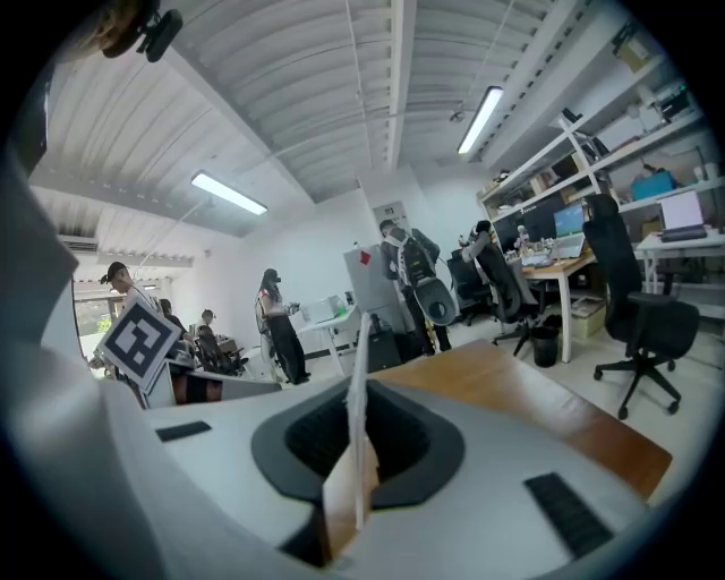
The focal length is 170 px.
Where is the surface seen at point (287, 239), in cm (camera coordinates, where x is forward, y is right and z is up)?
(289.9, -138.5, 86.1)

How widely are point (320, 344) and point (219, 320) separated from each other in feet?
8.021

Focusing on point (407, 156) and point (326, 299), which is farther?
point (407, 156)

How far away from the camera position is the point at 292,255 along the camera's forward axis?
2885mm

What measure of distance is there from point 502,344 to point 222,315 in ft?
15.622

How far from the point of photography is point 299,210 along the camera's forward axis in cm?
288.8

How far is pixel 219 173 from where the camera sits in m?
1.510

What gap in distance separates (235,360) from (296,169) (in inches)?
116.14

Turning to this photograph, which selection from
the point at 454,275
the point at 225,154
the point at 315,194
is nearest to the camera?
the point at 225,154

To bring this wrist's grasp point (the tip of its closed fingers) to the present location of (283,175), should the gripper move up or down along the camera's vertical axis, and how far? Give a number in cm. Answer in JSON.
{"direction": "up", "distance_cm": 155.0}

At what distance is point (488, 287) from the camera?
217.8cm

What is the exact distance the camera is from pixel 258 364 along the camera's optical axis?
97.83 inches

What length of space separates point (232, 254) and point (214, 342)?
1.977m

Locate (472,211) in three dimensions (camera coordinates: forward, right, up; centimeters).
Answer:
(261.8, 197.4, 136.1)

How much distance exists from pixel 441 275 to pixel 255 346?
3674mm

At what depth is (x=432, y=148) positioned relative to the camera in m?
2.384

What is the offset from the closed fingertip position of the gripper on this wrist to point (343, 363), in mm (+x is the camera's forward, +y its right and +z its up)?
(2220, -273, -1048)

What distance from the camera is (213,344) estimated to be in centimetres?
184.5

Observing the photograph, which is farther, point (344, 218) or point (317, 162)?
point (344, 218)

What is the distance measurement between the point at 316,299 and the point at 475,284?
2617 millimetres

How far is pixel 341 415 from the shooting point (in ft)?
0.289

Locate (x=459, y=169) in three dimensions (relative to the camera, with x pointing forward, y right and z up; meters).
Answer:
(2.663, 1.860, 2.277)

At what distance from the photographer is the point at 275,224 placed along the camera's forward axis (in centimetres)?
292.5

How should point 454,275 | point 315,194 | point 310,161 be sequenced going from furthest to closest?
1. point 315,194
2. point 454,275
3. point 310,161

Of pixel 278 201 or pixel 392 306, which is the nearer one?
pixel 392 306

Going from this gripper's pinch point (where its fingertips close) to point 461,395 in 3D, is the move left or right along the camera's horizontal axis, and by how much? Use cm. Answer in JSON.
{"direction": "right", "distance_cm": 23.7}

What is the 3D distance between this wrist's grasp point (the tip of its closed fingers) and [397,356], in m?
1.893
